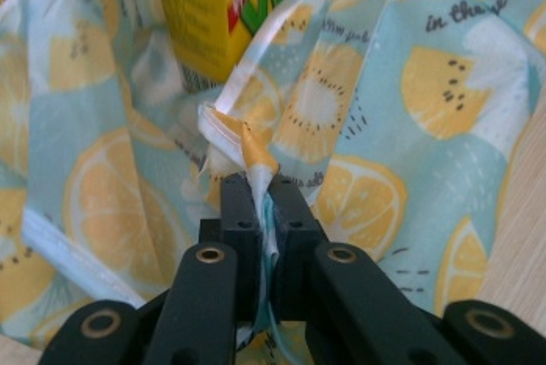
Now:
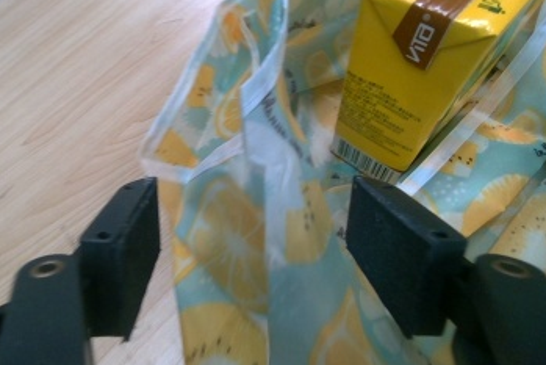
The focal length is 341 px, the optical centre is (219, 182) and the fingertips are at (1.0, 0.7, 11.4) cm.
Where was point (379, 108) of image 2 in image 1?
[187, 9]
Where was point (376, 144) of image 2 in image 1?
[201, 57]
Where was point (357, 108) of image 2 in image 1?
[175, 17]
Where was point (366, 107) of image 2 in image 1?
[179, 12]
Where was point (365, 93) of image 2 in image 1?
out of view
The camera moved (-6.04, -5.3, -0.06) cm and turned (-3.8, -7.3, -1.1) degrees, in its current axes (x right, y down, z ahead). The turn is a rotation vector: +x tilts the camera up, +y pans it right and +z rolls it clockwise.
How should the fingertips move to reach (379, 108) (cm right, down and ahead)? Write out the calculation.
Match in image 1: (187, 9)
Lens distortion: small
With the camera's turn undone = (187, 9) rotated by (3.8, 7.3, 1.1) degrees = (234, -20)
Disparity in x = 234 - 379 = -145 px
Pixels from centre = 234 - 219 = 15 px
Depth = (focal length · move right - pixels from centre · move ahead) / disparity = (341 · (-6.04) - 15 · (-0.06)) / (-145) = (-2059.64 - (-0.9)) / (-145) = -2058.74 / (-145) = 14.2 cm
Right of the camera = (x - centre x) · depth / focal length = (379 - 219) · 14.2 / 341 = 6.7 cm
Down from the camera = (y - centre y) · depth / focal length = (108 - 182) · 14.2 / 341 = -3.1 cm
Offset = (right, down, depth) - fingertips = (6.7, -3.1, 14.2) - (1.0, 0.7, 11.4) = (5.7, -3.8, 2.8) cm
Between the fingers? no
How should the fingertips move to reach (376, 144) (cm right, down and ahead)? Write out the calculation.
Match in image 1: (201, 57)
Lens distortion: small
With the camera's turn undone = (201, 57) rotated by (3.8, 7.3, 1.1) degrees = (247, 30)
Disparity in x = 247 - 376 = -129 px
Pixels from centre = 247 - 219 = 28 px
Depth = (focal length · move right - pixels from centre · move ahead) / disparity = (341 · (-6.04) - 28 · (-0.06)) / (-129) = (-2059.64 - (-1.68)) / (-129) = -2057.96 / (-129) = 16.0 cm
Right of the camera = (x - centre x) · depth / focal length = (376 - 219) · 16.0 / 341 = 7.4 cm
Down from the camera = (y - centre y) · depth / focal length = (144 - 182) · 16.0 / 341 = -1.8 cm
Offset = (right, down, depth) - fingertips = (7.4, -1.8, 16.0) - (1.0, 0.7, 11.4) = (6.4, -2.5, 4.6) cm
Between the fingers? no
